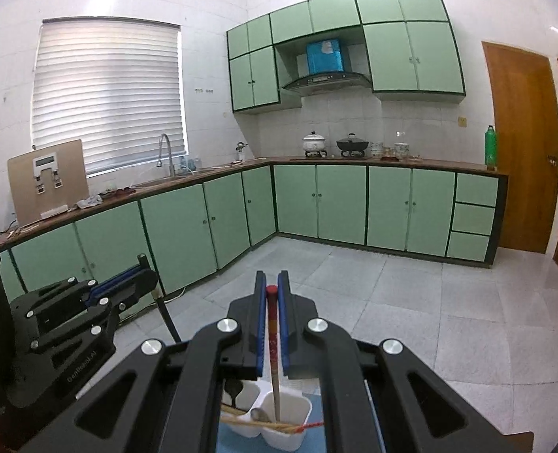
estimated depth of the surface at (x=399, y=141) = 2.02 metres
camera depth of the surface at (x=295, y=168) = 2.18 metres
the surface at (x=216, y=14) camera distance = 1.93 metres
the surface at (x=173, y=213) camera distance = 1.48 metres
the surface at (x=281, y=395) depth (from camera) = 0.30 metres
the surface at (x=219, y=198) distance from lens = 1.79 metres
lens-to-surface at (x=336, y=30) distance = 1.56 metres
